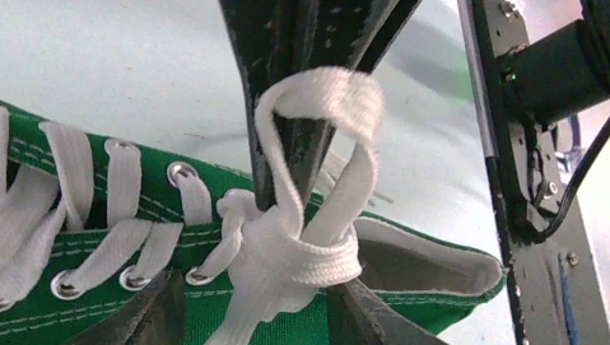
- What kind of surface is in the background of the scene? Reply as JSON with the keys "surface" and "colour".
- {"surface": "plain, smooth surface", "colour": "pale grey or white"}
- Report the depth value at the spot at pixel [534, 139].
- 42.7 centimeters.
- Which is at a greater distance from the camera, the spot at pixel [534, 119] or the knot at [251, 289]?
- The spot at pixel [534, 119].
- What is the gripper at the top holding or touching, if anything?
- A loop of white lace
- 100 centimeters — is the spot at pixel [479, 150] closer than that to the camera? Yes or no?
- Yes.
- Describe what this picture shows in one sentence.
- Black robot gripper fingers are at a loop of white lace above a knot on a green, shoe-like piece with metal eyelets, with dark mechanical parts on the right.
